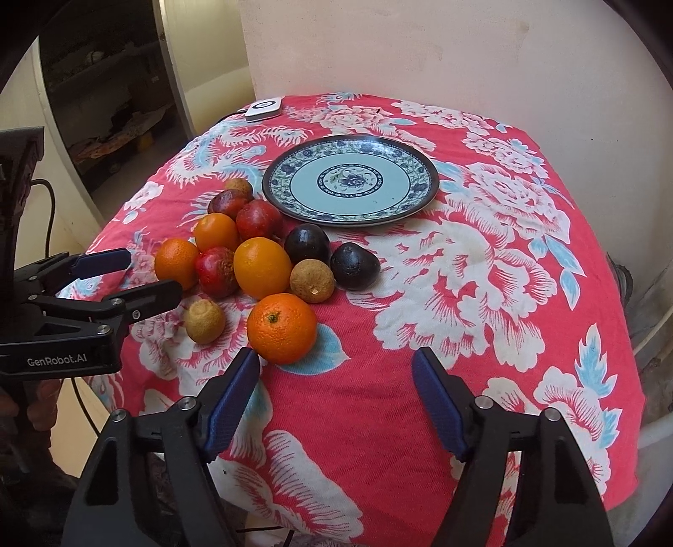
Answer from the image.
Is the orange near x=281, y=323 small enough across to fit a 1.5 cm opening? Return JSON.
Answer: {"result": false}
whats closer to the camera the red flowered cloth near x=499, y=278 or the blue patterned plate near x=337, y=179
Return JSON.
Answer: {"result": "red flowered cloth"}
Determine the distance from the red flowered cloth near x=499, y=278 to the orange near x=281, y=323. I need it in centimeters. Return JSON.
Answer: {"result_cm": 13.9}
